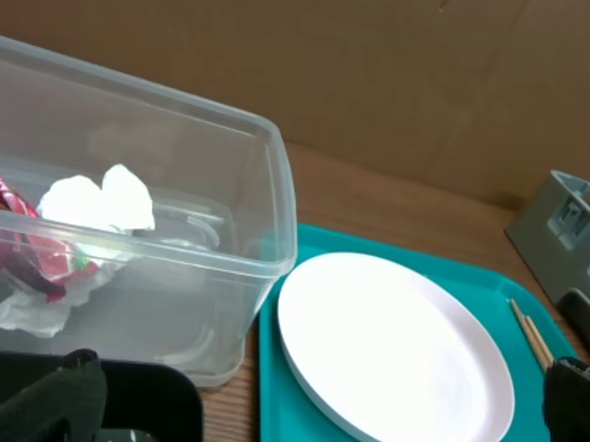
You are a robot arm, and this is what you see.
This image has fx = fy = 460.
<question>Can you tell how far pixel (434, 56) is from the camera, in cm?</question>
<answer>56.1 cm</answer>
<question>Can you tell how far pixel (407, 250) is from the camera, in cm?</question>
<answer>45.6 cm</answer>
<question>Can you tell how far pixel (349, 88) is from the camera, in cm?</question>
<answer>57.8 cm</answer>
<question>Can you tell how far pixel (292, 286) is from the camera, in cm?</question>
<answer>34.5 cm</answer>
